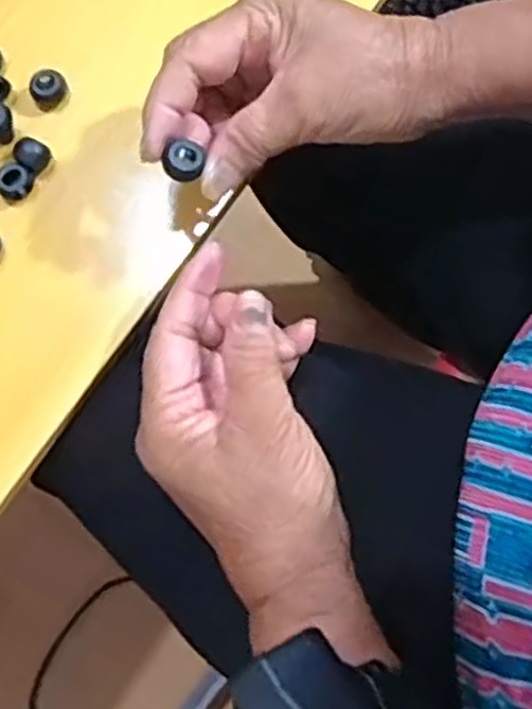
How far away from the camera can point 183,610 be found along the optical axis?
41.9 centimetres

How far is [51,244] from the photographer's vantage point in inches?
15.46

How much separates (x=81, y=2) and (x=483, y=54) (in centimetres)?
21.4

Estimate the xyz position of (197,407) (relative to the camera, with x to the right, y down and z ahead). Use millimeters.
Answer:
(-28, 20, 344)

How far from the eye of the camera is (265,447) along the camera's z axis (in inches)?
12.71

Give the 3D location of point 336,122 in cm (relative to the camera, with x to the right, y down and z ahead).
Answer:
(2.8, -9.3, 31.9)

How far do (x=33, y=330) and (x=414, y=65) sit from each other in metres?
0.214

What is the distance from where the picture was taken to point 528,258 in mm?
533

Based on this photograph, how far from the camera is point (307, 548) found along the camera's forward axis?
324mm

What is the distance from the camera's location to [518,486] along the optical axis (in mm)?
309

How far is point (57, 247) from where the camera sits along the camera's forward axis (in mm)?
393

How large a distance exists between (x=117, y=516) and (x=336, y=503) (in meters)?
0.132

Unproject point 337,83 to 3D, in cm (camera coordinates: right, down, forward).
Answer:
(2.8, -10.7, 31.2)

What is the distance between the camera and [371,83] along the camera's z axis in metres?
0.314

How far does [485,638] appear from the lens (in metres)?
0.315
